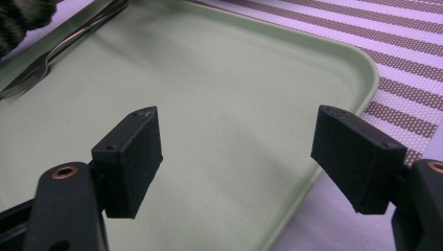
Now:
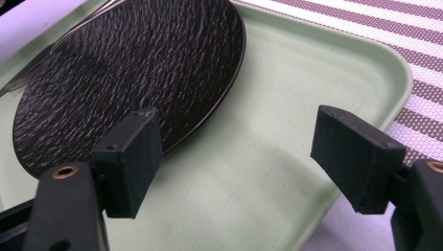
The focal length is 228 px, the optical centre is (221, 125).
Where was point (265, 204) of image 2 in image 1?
[255, 189]
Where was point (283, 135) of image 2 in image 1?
[270, 128]
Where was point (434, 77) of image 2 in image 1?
[398, 75]
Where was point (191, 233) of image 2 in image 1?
[188, 219]
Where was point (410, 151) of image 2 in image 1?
hidden
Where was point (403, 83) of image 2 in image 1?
[371, 80]
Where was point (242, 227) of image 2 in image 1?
[235, 211]
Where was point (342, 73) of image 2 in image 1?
[320, 73]
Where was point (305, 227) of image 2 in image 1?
[290, 206]
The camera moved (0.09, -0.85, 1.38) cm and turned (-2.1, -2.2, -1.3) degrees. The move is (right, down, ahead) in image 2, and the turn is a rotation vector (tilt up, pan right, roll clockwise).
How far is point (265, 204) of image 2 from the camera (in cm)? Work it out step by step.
Match in image 1: (255, 189)
Lens distortion: small
With the camera's turn undone = (255, 189) rotated by (2.1, 2.2, 1.3) degrees = (262, 181)
Disparity in y = 181 − 204 = -23 px
Pixels from centre = 181 − 125 = 56 px
Depth = (focal length × move down − pixels from centre × move ahead) / disparity = (228 × (-0.85) − 56 × 1.38) / (-23) = (-193.8 − 77.28) / (-23) = -271.08 / (-23) = 11.8 cm
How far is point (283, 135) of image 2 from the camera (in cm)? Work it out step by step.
Match in image 1: (270, 128)
Lens distortion: small
With the camera's turn undone = (270, 128) rotated by (2.1, 2.2, 1.3) degrees = (279, 121)
Disparity in y = 121 − 135 = -14 px
Pixels from centre = 121 − 125 = -4 px
Depth = (focal length × move down − pixels from centre × move ahead) / disparity = (228 × (-0.85) − (-4) × 1.38) / (-14) = (-193.8 − (-5.52)) / (-14) = -188.28 / (-14) = 13.4 cm
